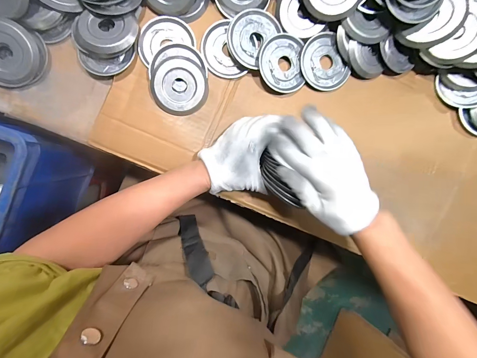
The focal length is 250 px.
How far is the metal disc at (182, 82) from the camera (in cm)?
37.9
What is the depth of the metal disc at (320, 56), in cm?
38.7
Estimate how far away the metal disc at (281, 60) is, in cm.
38.0
